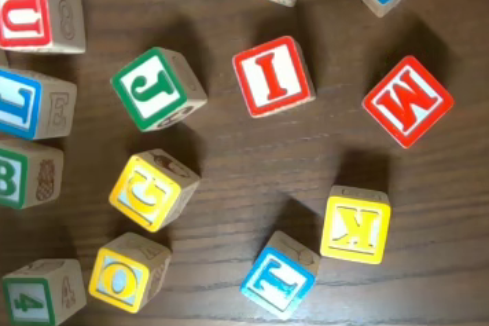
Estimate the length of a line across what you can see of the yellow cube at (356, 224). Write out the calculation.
Actual size ~ 3.0 cm
Endpoints: (324, 219), (388, 230)
Size in the image = sqrt((388 - 324)**2 + (230 - 219)**2) = 65 px
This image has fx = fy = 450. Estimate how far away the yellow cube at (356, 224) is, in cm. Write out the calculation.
Distance from the camera = focal length * actual size / size in the image = 450 * 3.0 / 65 = 20.8 cm
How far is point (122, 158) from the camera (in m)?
0.26
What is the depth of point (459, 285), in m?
0.24
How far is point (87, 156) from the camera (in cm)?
25.8
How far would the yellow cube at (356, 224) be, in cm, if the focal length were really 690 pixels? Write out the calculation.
Distance from the camera = focal length * actual size / size in the image = 690 * 3.0 / 65 = 31.8 cm
